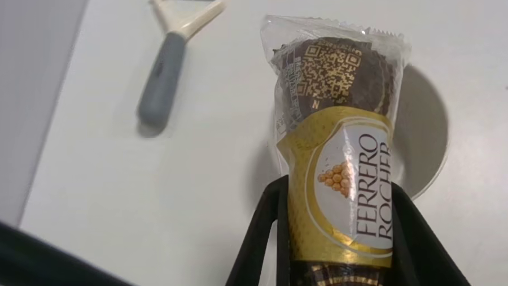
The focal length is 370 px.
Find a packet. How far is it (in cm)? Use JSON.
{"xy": [337, 61], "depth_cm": 10.0}
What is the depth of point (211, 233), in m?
0.28
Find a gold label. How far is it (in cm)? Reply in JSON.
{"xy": [334, 149], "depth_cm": 9.2}
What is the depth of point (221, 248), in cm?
28.0
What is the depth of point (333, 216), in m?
0.09
